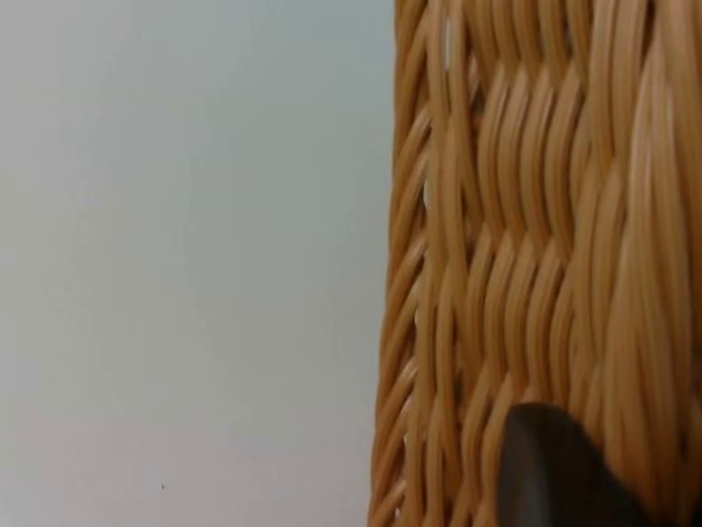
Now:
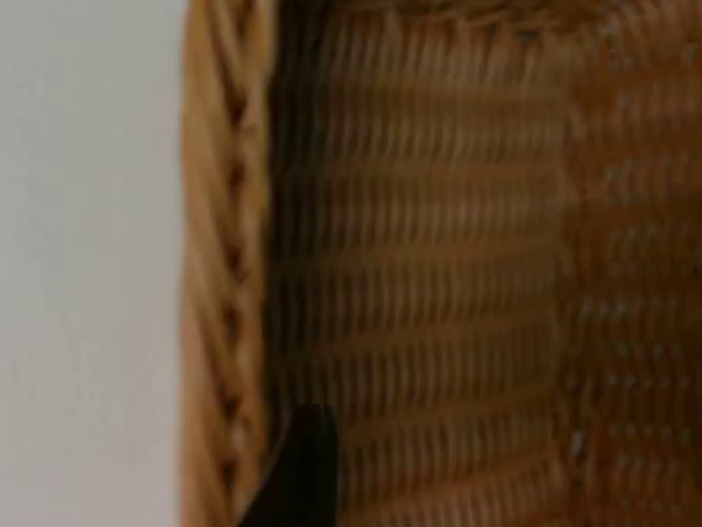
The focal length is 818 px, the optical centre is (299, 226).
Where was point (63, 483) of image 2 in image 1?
out of view
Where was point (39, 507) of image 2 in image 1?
out of view
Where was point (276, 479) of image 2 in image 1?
on the gripper
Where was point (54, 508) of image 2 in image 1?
out of view
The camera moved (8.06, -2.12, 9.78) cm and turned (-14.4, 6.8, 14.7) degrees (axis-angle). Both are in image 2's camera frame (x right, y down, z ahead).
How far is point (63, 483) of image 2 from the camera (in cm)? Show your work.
In image 1: out of view, so can't triangulate
Estimated depth ~ 20.5 cm
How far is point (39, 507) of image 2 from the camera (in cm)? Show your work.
In image 1: out of view, so can't triangulate
Estimated depth ~ 20.1 cm
